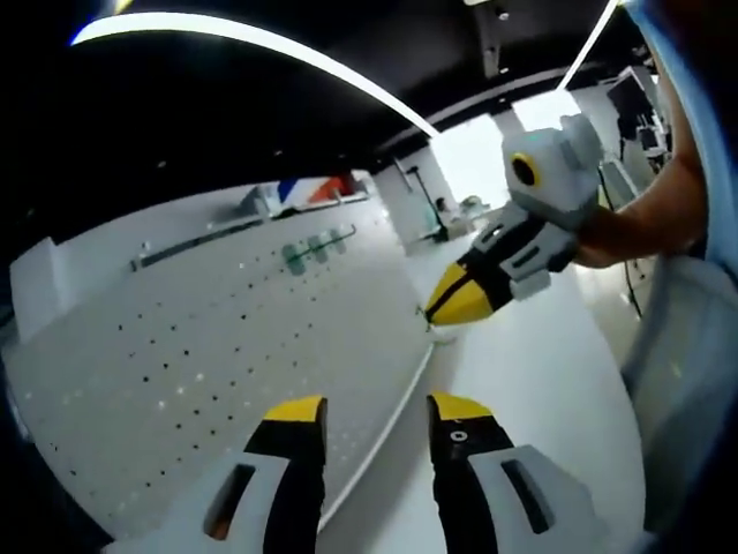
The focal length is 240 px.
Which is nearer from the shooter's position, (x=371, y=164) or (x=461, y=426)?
(x=461, y=426)

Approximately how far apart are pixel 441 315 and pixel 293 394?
0.641 ft

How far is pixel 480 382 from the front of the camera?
14.72 inches

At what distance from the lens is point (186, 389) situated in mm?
162

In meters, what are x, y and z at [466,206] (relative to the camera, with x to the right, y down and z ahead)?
(1.533, -1.254, 3.698)

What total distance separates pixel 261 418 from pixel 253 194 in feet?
9.918

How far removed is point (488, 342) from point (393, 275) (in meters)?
0.250

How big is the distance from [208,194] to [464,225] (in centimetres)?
327.6

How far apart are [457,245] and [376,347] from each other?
1421 mm

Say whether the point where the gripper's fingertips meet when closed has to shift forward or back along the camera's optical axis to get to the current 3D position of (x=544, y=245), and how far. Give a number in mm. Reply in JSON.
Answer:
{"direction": "forward", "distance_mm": 21}

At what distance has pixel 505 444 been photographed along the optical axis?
6.2 cm

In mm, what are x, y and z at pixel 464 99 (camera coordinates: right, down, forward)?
(1798, -3603, 3612)

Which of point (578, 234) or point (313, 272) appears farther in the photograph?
point (313, 272)

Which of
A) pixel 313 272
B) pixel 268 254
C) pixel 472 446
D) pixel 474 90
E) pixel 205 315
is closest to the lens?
pixel 472 446

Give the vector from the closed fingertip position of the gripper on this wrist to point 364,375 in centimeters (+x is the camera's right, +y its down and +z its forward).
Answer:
(-1.0, 9.3, 23.6)

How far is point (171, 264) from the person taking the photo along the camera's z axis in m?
0.179

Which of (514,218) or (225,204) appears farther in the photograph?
(225,204)

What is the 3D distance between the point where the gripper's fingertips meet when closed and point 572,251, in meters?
0.167

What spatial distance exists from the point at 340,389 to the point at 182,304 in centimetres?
22.9

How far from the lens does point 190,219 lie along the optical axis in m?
2.185

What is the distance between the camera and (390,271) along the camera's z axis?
0.504 metres

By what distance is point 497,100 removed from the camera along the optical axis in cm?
374.1

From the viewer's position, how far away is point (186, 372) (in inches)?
6.60

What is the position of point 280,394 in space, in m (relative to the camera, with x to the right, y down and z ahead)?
(-0.104, 0.126, 0.243)

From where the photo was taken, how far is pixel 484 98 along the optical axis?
3.660 m

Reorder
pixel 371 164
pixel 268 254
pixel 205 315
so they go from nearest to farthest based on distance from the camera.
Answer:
1. pixel 205 315
2. pixel 268 254
3. pixel 371 164

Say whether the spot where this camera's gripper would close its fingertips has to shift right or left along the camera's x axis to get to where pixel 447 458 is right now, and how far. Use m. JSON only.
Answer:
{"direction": "right", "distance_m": 0.028}
